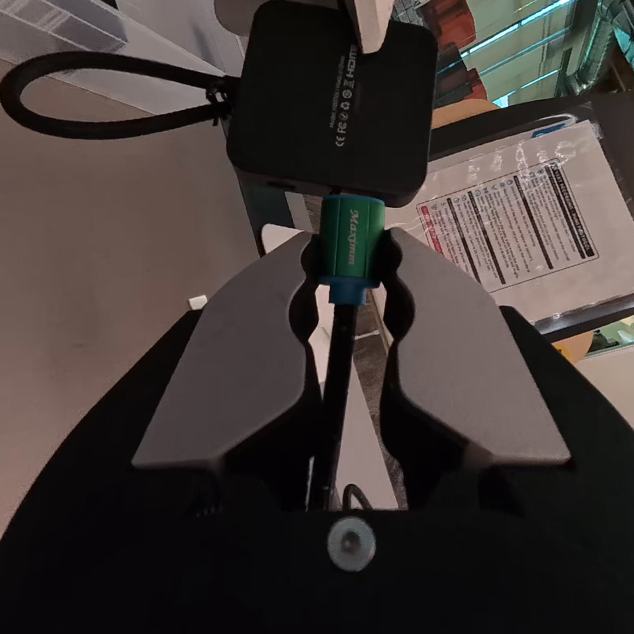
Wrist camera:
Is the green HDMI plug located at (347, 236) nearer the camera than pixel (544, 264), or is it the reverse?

the green HDMI plug located at (347, 236)

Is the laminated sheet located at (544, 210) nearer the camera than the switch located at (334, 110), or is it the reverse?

the switch

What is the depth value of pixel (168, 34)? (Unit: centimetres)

roughly 48.8 cm

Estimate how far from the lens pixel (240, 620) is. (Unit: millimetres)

roughly 50 mm

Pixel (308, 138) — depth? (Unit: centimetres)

roughly 11.7 cm

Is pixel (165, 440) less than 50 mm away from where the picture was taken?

no

